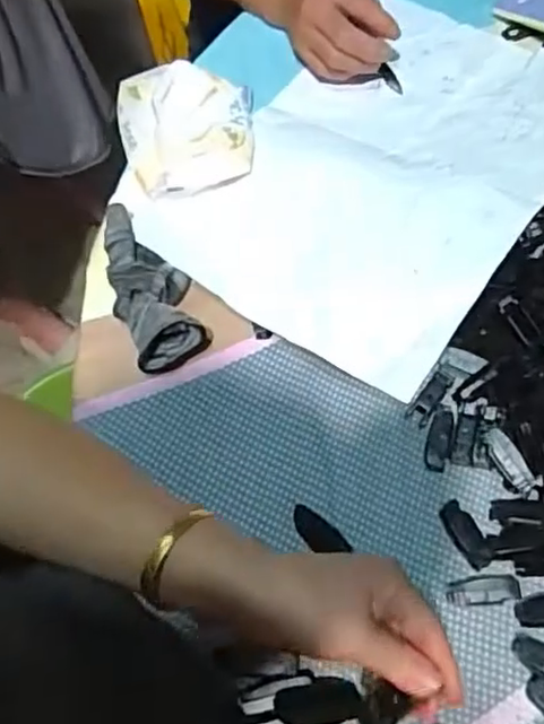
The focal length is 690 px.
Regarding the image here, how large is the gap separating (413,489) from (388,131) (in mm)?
336

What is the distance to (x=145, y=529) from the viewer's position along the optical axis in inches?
14.90

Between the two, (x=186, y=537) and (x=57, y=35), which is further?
(x=57, y=35)

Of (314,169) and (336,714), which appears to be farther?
(314,169)

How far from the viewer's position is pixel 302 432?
21.69 inches

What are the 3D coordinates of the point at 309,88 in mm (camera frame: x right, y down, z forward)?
(38, -280, 686)

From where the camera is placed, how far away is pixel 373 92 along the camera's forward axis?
0.675 m

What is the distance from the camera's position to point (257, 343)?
564mm

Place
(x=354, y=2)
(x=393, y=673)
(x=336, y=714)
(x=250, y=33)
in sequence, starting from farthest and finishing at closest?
(x=250, y=33)
(x=354, y=2)
(x=336, y=714)
(x=393, y=673)

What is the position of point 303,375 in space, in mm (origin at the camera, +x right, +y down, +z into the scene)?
(26, 10, 554)

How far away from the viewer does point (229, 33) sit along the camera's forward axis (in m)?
0.774

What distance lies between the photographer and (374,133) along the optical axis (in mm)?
632

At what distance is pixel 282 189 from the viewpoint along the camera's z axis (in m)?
0.616

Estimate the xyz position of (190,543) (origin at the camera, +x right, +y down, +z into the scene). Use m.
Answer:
(-0.040, 0.092, 0.367)

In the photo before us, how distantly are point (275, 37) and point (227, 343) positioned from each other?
39.8 centimetres

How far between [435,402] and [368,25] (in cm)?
35.8

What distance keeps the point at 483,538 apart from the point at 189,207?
1.253ft

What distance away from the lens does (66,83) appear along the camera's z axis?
101.8cm

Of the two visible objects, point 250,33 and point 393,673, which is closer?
point 393,673

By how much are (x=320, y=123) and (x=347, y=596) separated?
0.460 meters

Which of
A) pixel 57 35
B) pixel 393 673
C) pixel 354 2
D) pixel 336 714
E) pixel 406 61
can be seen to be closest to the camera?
pixel 393 673

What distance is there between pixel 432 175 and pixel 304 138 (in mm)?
137

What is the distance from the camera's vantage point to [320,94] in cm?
67.9
